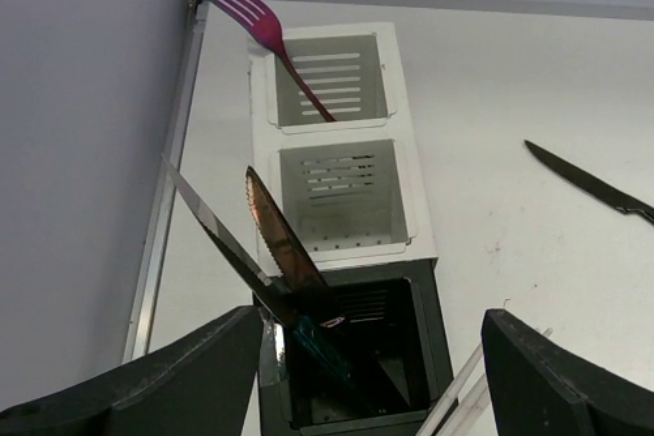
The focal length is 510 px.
Quick sanity check: is the black knife at [629, 200] closer than 60cm to the end effector tips? Answer: Yes.
To grab the white caddy at [415, 179], do I steer left or right? Answer: Right.
how far from the pink fork at [259, 28] are the gripper tips right now
[cm] No need to be exact. Answer: Around 27cm.
If the gripper moves 10cm in the direction it points, is it still short of the teal-handled knife at [315, 346], or not? Answer: No.
Do I correct left or right to get aligned with the black caddy at [439, 354]? Answer: Right.
What lateral correction lines the TCP up with the teal-handled knife at [315, 346]? [cm] No need to be exact. Answer: Left: 4cm.
Along the approach direction, how far is the white caddy at [415, 179] past the fingertips? [cm] No need to be exact. Answer: Around 16cm.
